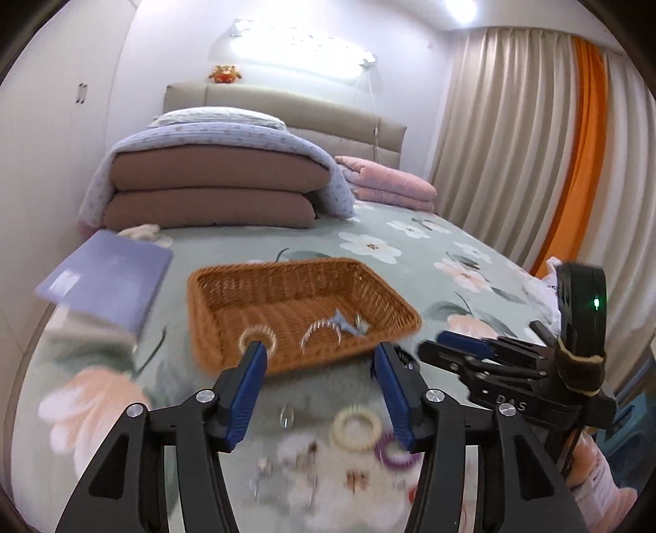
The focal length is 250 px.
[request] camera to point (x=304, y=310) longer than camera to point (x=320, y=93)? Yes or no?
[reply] No
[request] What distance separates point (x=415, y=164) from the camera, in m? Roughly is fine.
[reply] 2.2 m
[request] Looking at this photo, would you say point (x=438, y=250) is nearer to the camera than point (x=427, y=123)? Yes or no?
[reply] Yes
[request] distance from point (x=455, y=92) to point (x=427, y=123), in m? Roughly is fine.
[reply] 0.5 m
